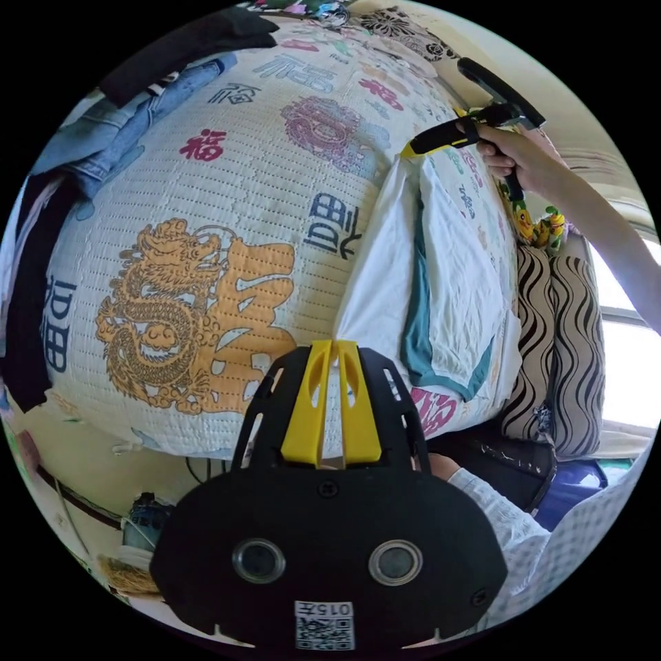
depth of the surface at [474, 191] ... 35.5 cm
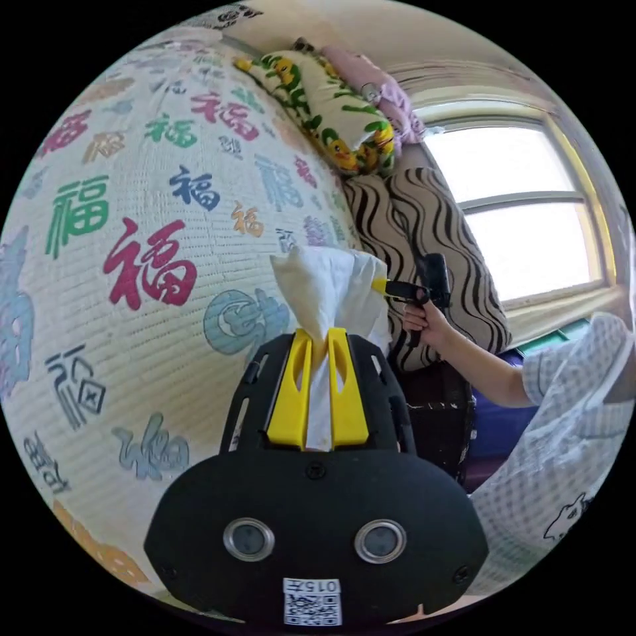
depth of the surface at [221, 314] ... 21.5 cm
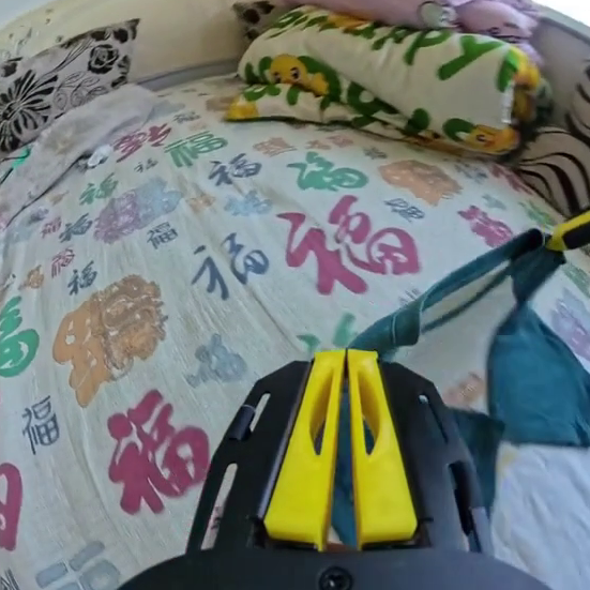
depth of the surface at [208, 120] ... 78.0 cm
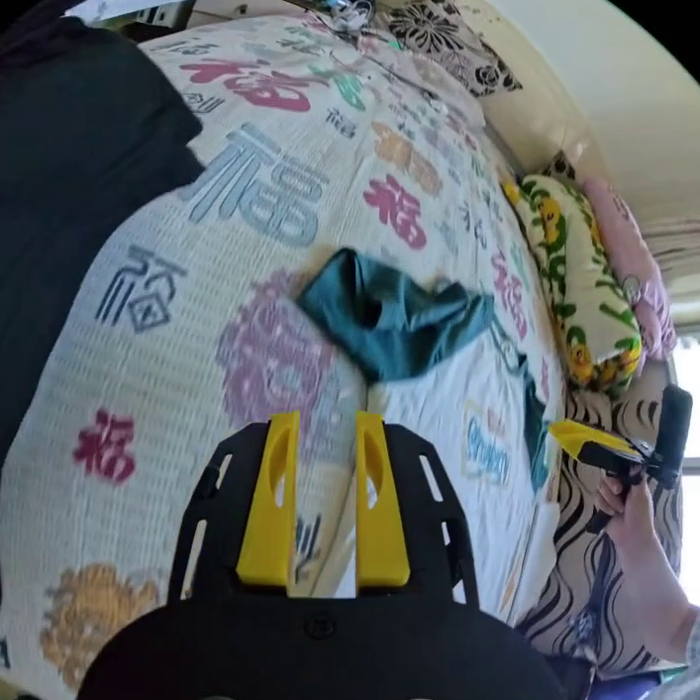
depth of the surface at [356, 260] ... 28.9 cm
